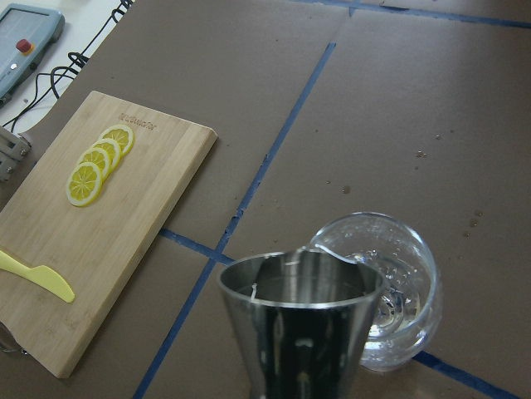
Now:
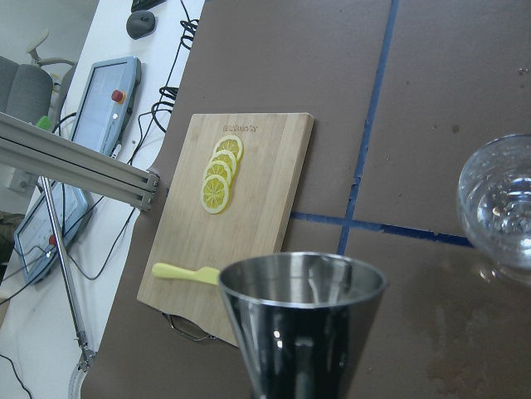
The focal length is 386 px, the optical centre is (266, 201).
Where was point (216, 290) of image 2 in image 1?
[47, 297]
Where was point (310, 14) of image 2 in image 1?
[247, 32]
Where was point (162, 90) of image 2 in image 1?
[71, 55]
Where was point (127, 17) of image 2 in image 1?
out of view
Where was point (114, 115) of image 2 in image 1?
[13, 65]
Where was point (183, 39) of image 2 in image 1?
[116, 12]
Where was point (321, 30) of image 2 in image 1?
[252, 51]
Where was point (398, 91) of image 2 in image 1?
[306, 135]
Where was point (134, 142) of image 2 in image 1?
[26, 101]
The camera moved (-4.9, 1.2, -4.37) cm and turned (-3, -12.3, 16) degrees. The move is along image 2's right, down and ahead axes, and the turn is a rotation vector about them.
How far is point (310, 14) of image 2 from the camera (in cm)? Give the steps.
Match in image 1: (247, 32)
Lens distortion: small
With the camera's turn undone = (247, 32) rotated by (3, 12.3, -16) degrees = (280, 8)
Shift in x = 280 − 310 = -30 px
Pixels from centre = 280 − 266 = 14 px
Depth = (focal length × move right − pixels from centre × move ahead) / shift = (386 × (-4.9) − 14 × (-4.37)) / (-30) = (-1891.4 − (-61.18)) / (-30) = -1830.22 / (-30) = 61.0 cm
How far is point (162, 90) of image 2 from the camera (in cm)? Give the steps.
Match in image 1: (71, 55)
Lens distortion: small
With the camera's turn undone = (71, 55) rotated by (3, 12.3, -16) degrees = (131, 90)
Shift in x = 131 − 162 = -31 px
Pixels from centre = 131 − 266 = -135 px
Depth = (focal length × move right − pixels from centre × move ahead) / shift = (386 × (-4.9) − (-135) × (-4.37)) / (-31) = (-1891.4 − 589.95) / (-31) = -2481.35 / (-31) = 80.0 cm
